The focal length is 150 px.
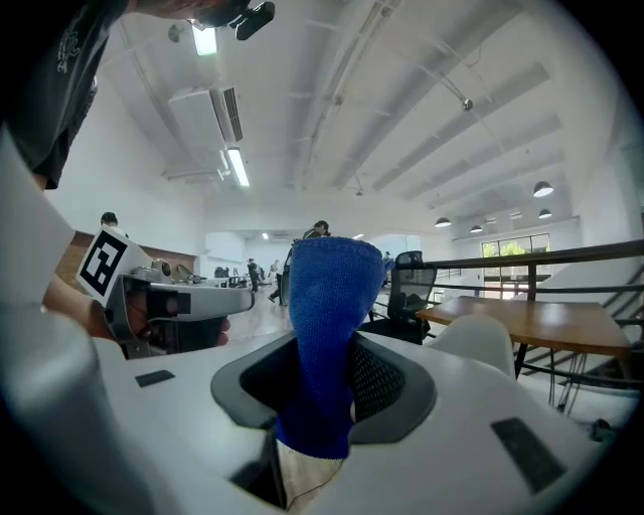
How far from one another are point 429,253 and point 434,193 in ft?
7.486

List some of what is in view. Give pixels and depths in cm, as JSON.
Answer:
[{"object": "blue cloth", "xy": [328, 321], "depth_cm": 8.6}]

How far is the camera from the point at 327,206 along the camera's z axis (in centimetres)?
451.7

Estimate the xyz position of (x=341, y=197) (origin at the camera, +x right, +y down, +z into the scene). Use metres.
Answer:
(0.602, -1.905, 4.604)

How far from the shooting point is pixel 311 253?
95mm

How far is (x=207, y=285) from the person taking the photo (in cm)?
309.7

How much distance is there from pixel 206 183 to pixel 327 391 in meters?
4.545

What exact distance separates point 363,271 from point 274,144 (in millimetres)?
3447

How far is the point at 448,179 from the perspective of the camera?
3438mm

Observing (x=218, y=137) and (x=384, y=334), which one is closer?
(x=384, y=334)

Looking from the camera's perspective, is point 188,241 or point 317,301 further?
point 188,241

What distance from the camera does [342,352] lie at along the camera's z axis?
0.089 metres

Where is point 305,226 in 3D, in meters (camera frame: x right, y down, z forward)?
(-0.505, -0.910, 4.392)

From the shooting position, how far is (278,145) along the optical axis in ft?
8.388

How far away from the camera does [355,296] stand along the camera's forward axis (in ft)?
0.300

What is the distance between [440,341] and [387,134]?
3.270 metres

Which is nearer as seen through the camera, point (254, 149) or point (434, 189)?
point (254, 149)

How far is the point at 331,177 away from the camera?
3.999 meters
